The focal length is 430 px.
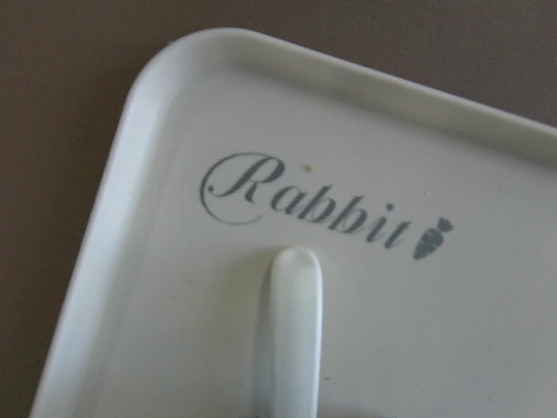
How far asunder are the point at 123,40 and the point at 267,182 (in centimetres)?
7.3

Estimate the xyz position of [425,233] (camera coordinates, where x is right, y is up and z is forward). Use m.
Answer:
(0.051, -0.008, 0.147)

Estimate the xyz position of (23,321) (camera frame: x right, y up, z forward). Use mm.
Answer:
(-96, -42, 160)

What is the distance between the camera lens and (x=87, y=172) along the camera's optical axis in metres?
0.156

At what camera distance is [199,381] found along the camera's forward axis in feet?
0.505

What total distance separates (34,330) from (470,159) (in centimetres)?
17.0

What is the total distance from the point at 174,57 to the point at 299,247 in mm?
77

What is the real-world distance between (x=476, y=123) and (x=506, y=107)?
0.053 ft

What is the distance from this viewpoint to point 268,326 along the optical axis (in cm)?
15.2

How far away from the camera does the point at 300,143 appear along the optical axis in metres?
0.148

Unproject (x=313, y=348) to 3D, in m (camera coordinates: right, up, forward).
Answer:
(0.012, -0.048, 0.146)

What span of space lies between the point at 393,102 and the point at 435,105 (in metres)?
0.013

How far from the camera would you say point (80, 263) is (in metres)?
0.143

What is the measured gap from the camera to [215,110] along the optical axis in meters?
0.149

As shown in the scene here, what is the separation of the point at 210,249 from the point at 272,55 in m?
0.070

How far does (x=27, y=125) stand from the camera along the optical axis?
0.515 feet

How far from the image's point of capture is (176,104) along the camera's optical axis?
0.148 metres

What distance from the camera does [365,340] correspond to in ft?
0.491
